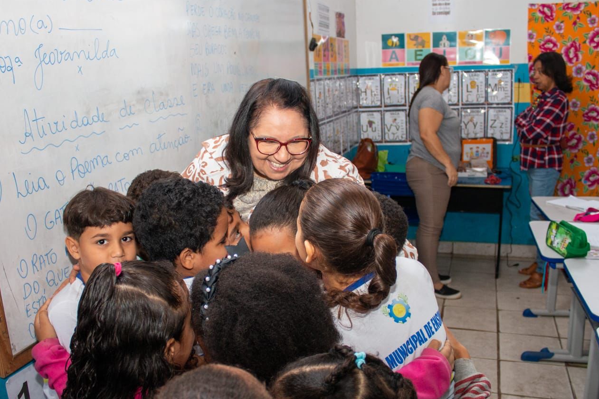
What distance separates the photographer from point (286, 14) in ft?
10.7

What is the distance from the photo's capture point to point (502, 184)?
417 cm

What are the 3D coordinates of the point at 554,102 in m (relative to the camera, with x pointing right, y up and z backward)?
(1.88, 0.72, -3.95)

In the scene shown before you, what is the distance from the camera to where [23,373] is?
1371 mm

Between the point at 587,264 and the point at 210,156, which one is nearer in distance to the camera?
the point at 210,156

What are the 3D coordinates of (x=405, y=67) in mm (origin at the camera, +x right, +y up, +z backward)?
(948, 1187, -4754)

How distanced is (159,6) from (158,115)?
41 centimetres

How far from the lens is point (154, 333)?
97 cm

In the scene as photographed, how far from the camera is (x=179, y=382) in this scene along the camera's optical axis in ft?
2.25

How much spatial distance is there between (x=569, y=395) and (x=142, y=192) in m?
2.46

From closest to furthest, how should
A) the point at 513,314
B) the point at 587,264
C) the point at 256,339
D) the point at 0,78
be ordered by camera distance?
the point at 256,339
the point at 0,78
the point at 587,264
the point at 513,314

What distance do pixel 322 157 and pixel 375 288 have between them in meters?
0.69

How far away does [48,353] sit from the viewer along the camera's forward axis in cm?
124

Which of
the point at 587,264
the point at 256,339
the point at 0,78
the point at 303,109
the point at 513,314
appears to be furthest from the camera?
the point at 513,314

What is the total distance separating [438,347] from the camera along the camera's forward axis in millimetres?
1142

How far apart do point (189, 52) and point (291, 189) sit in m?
1.07

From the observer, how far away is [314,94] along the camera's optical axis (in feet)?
12.2

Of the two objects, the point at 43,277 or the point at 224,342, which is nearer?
the point at 224,342

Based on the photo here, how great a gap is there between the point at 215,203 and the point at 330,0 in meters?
3.15

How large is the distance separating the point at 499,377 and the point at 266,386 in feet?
7.83

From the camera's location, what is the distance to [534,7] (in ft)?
14.4

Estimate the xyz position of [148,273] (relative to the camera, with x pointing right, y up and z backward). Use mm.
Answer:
(-298, -147, -1025)

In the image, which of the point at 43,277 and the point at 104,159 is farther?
the point at 104,159
